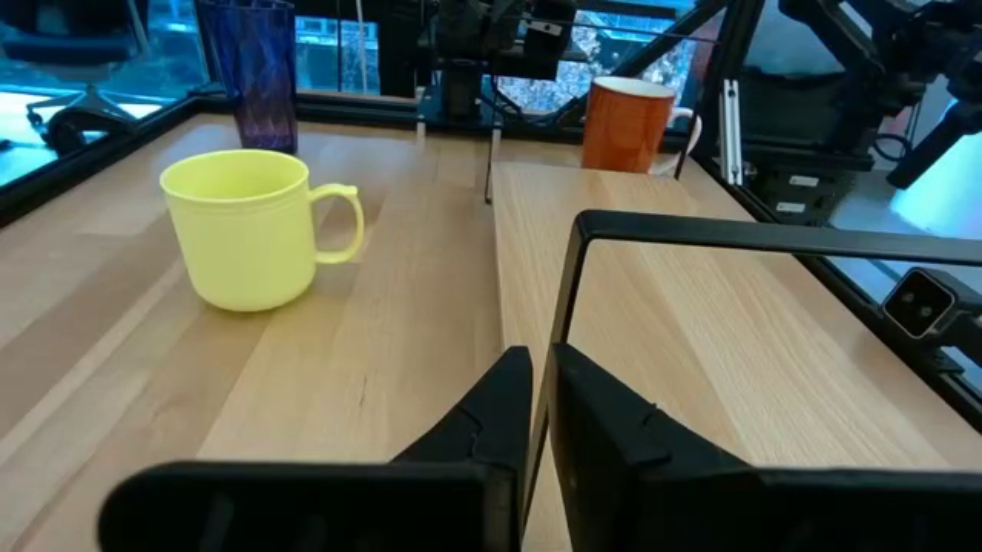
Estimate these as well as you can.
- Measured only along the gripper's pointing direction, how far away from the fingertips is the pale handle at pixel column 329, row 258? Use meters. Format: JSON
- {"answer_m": 0.277}
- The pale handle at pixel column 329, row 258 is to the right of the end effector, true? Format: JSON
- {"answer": false}
